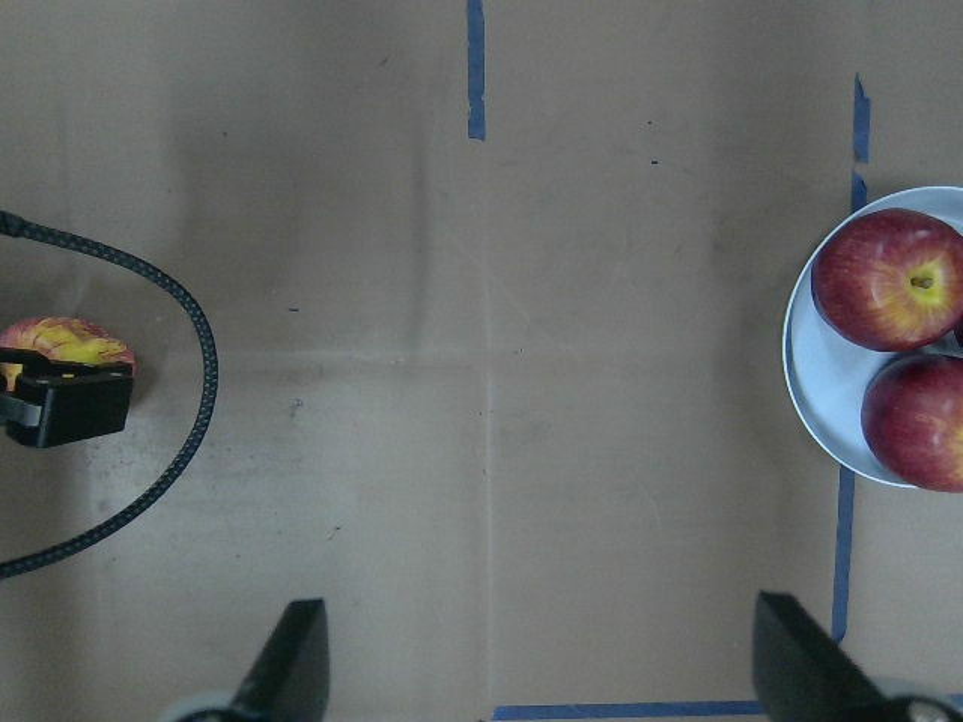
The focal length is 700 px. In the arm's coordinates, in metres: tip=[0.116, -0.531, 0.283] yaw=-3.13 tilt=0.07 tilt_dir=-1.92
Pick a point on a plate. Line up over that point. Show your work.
Plate: pixel (831, 369)
Going straight down, the gripper lands at: (497, 437)
Offset right in the picture ≈ 0.207 m
Offset up in the picture ≈ 0.038 m
Picture right, in the arm's axes = (cos(yaw), sin(yaw)) = (cos(-3.13), sin(-3.13)) = (-1.000, -0.012)
Picture up, in the arm's axes = (-sin(yaw), cos(yaw)) = (0.012, -1.000)
Move = offset right · picture right + offset up · picture up = 0.207 · (-1.000, -0.012) + 0.038 · (0.012, -1.000) = (-0.207, -0.040) m
Goal = tip + move = (0.116, -0.531) + (-0.207, -0.040) = (-0.091, -0.571) m
Length of the move = √((-0.207)² + (-0.040)²) = 0.211 m
Already lined up (within 0.02 m)? 0.211 ≥ 0.02, so no
